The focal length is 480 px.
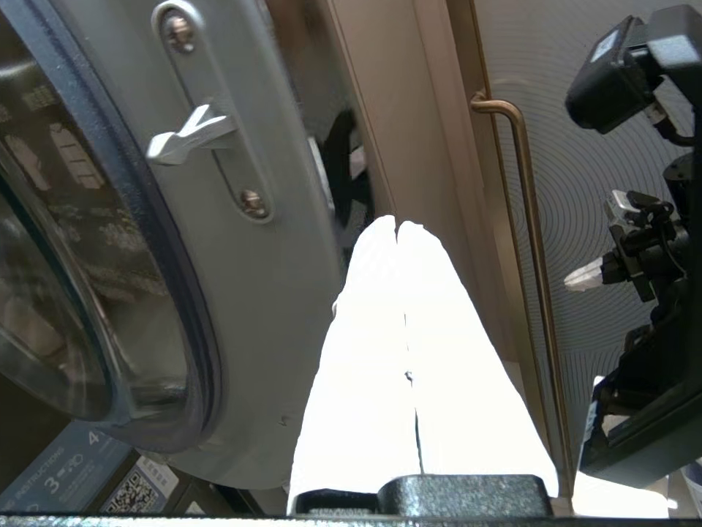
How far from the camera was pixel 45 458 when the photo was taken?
53.9cm

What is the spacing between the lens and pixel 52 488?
1.779ft

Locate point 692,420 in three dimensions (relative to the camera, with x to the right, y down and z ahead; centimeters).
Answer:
(27.9, 12.9, 38.7)

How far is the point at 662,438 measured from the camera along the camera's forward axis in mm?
406

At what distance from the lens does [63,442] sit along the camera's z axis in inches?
21.96

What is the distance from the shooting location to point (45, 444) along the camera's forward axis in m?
0.540

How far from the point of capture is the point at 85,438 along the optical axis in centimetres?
58.1

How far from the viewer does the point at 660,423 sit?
15.86 inches

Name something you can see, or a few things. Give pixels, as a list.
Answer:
- latch hook [186, 137]

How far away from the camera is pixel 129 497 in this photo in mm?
628
